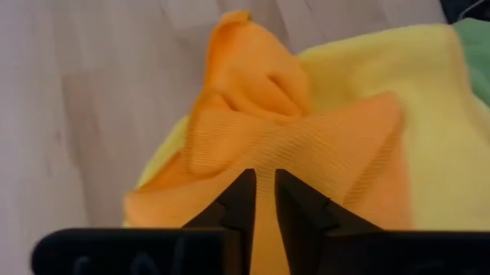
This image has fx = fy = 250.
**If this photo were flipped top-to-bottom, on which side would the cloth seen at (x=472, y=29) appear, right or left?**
Right.

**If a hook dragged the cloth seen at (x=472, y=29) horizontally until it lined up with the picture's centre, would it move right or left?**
Left.

